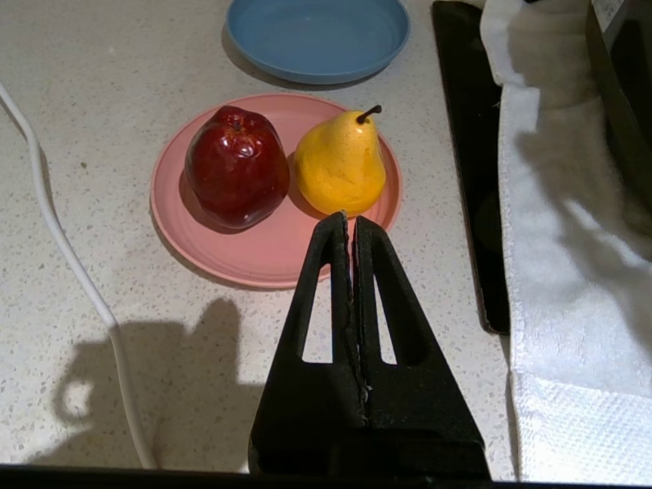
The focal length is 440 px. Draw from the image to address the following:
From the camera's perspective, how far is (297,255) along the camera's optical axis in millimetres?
337

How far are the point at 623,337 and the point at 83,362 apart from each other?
1.218 ft

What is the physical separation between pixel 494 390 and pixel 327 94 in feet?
1.036

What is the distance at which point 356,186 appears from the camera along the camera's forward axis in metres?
0.321

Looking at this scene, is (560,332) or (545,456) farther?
(560,332)

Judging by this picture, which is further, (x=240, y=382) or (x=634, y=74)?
(x=634, y=74)

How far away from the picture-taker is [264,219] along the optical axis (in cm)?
34.9

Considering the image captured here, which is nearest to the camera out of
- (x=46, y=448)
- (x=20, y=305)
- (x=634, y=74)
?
(x=46, y=448)

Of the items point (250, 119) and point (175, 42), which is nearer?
point (250, 119)

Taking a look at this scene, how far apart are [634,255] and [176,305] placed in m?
0.353

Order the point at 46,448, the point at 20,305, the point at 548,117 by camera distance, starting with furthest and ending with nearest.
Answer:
the point at 548,117
the point at 20,305
the point at 46,448

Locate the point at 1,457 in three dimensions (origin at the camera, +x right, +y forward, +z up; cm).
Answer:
(-19.4, 24.9, -12.7)

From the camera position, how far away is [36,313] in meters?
0.299

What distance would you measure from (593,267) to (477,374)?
0.134 m

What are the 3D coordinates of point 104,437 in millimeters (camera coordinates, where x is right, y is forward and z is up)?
(-136, 261, -119)

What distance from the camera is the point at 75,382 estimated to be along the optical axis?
0.277m

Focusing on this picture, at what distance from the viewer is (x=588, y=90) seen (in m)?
0.459

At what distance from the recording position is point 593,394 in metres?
0.298

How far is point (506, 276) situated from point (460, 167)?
0.117m

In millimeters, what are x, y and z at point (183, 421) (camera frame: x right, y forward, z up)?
(-89, 270, -111)

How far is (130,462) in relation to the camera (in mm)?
255

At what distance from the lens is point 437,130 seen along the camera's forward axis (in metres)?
0.438

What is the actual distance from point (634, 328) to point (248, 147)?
0.297 m
